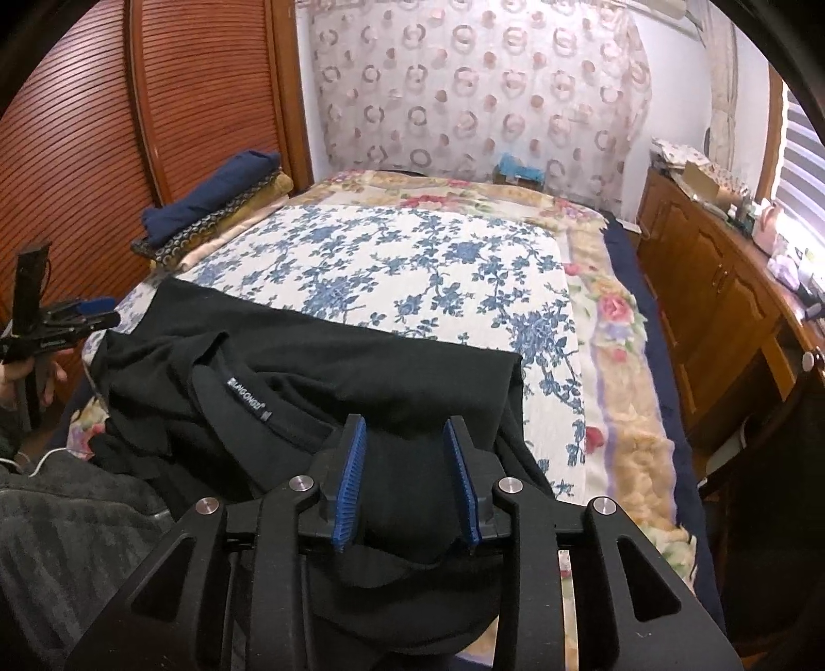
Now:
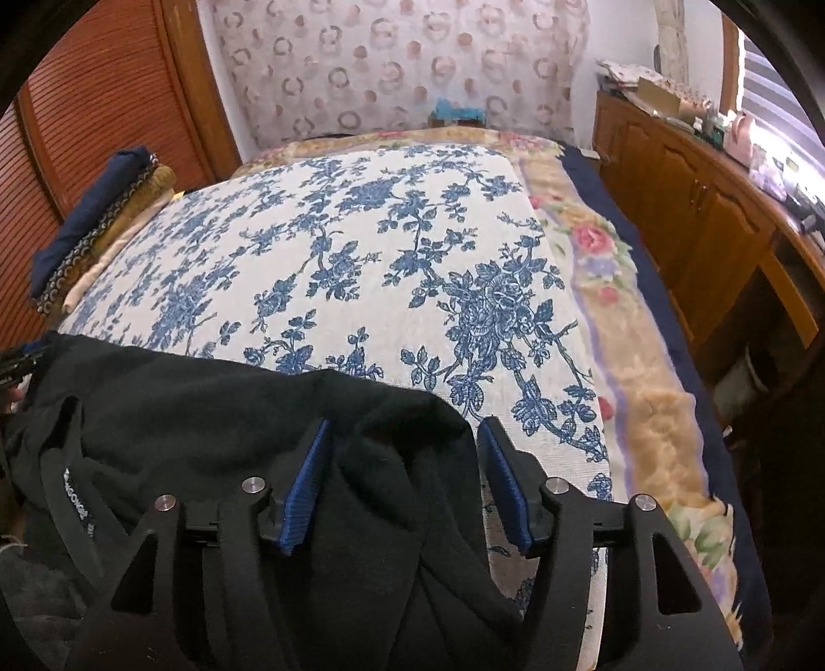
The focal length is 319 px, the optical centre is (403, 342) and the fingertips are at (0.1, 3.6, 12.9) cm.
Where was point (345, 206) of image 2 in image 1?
[448, 257]
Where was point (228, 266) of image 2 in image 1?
[367, 276]
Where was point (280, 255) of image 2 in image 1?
[408, 279]
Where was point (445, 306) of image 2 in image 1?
[510, 330]
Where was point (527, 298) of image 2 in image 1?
[554, 334]
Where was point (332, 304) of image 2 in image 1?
[447, 316]
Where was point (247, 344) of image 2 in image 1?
[394, 328]
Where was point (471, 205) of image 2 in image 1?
[529, 274]
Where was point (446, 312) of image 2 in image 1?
[510, 333]
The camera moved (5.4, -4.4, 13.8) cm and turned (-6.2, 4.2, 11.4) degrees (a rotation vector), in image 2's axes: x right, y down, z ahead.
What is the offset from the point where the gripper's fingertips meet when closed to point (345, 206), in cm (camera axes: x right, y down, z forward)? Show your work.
Match in image 1: (448, 257)
Lens distortion: too large to triangulate
Estimated depth ≈ 25.8 cm
Right of the camera ≈ -5.1 cm
Down from the camera ≈ -11.9 cm
Offset = (right, down, depth) - fingertips = (-5.1, -11.9, 25.8) - (0.1, 3.6, 12.9) = (-5.2, -15.5, 12.9) cm
Between the fingers? no
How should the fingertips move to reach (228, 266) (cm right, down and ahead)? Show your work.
Match in image 1: (367, 276)
Lens distortion: too large to triangulate
Estimated depth ≈ 22.9 cm
Right of the camera ≈ -14.5 cm
Down from the camera ≈ -6.3 cm
Offset = (right, down, depth) - fingertips = (-14.5, -6.3, 22.9) - (0.1, 3.6, 12.9) = (-14.6, -9.9, 10.0) cm
Between the fingers? no
